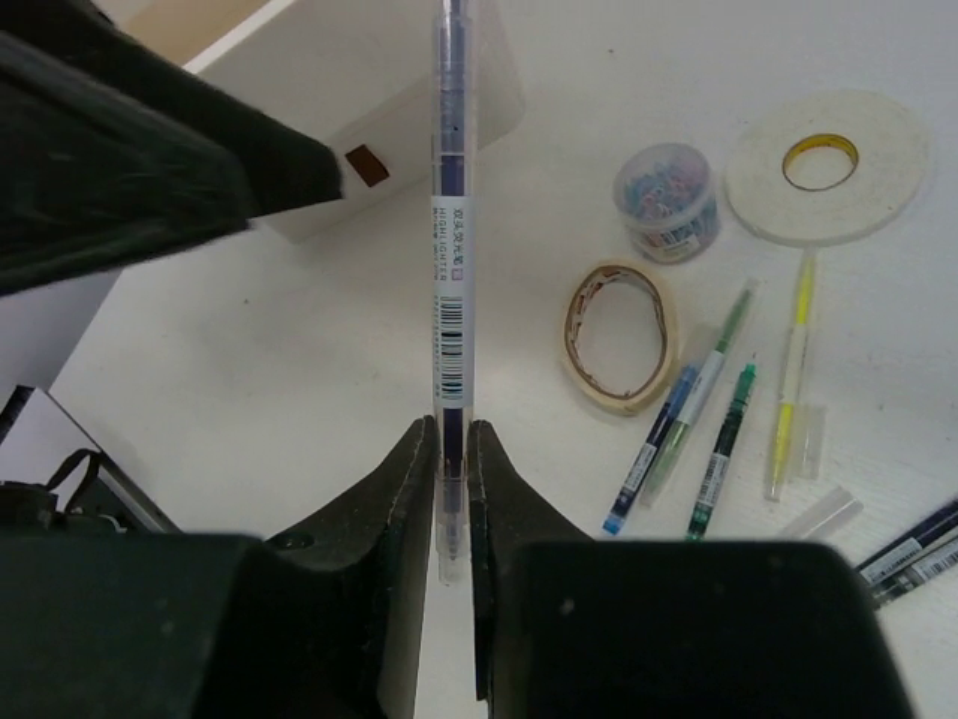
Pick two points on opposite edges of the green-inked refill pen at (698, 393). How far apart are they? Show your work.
Physical size ~ 15.6 cm
Opposite edges: (643, 505), (755, 281)
Size in the image = sqrt((755 - 643)**2 + (505 - 281)**2) = 250 px
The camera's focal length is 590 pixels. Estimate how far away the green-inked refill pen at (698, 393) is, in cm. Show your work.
Distance from the camera = focal length * physical size / size in the image = 590 * 15.6 / 250 = 36.8 cm
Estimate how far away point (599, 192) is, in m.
0.44
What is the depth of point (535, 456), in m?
0.39
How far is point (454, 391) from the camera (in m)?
0.14
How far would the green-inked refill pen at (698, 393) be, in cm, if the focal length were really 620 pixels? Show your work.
Distance from the camera = focal length * physical size / size in the image = 620 * 15.6 / 250 = 38.7 cm
